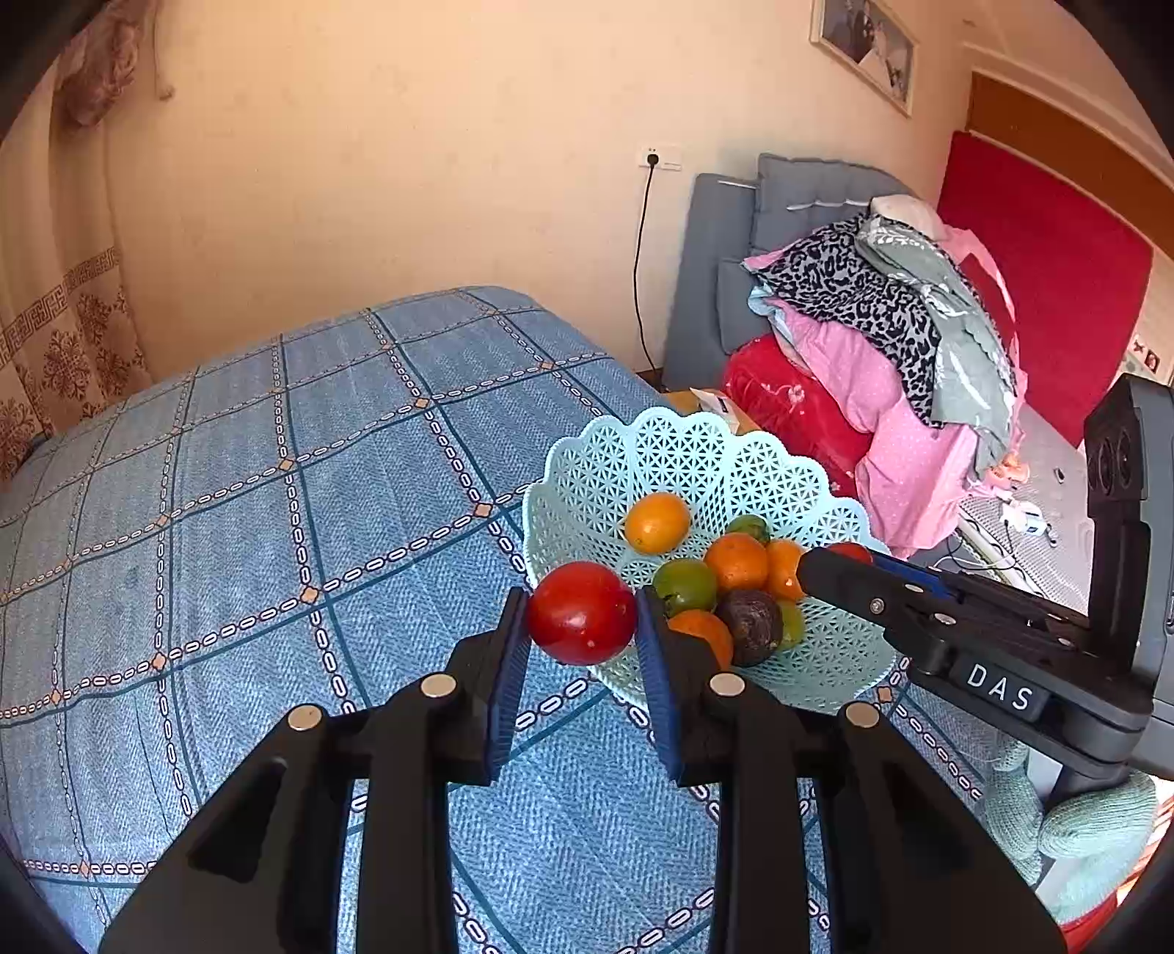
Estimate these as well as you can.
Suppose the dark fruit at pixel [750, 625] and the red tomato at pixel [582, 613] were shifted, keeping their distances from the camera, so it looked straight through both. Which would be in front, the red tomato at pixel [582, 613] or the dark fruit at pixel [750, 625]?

The red tomato

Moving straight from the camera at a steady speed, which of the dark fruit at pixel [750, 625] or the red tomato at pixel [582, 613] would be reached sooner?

The red tomato

